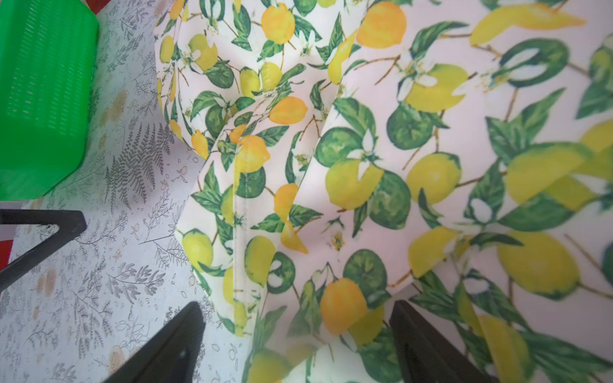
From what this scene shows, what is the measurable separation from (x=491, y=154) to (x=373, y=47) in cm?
6.7

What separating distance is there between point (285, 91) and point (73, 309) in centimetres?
37.2

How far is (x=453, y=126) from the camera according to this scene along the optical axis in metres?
0.093

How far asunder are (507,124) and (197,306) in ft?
0.450

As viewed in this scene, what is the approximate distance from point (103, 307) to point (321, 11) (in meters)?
0.351

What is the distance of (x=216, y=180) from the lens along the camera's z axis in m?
0.137

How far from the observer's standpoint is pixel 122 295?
23.2 cm

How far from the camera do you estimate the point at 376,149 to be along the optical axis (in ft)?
0.341

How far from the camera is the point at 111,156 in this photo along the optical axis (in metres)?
0.296

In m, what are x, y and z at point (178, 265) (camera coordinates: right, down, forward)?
(-0.116, 0.062, 0.199)

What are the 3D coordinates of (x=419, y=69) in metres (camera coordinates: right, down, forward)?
(0.049, -0.050, 0.100)

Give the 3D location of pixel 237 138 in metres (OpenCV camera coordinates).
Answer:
(-0.044, -0.032, 0.141)

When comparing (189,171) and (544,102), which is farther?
(189,171)

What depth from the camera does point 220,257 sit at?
0.136 metres

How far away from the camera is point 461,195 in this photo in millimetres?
89

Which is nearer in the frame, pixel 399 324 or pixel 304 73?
pixel 399 324

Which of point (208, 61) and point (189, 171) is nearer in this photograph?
point (208, 61)

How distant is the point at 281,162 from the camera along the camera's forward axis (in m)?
0.131

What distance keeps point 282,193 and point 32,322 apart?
48.7 cm

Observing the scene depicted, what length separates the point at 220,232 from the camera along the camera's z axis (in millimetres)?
135

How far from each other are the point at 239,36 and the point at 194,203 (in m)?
0.122

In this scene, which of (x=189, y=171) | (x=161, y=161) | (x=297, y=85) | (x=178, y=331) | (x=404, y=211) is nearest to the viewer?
(x=178, y=331)

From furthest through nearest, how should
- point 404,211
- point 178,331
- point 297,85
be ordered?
point 297,85 → point 404,211 → point 178,331
